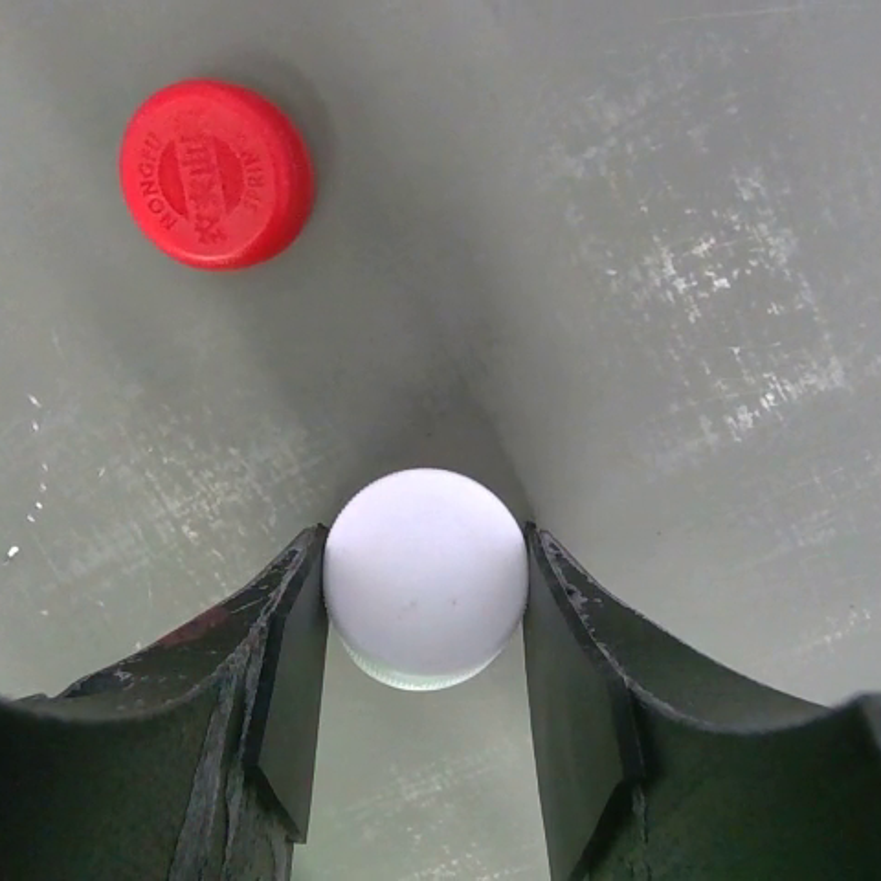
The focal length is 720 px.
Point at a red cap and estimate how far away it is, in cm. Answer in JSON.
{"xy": [217, 147], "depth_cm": 12.0}
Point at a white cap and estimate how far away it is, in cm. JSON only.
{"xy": [424, 575], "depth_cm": 12.7}
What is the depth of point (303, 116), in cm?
12.7
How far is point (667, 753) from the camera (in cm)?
5.2
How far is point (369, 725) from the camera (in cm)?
17.1
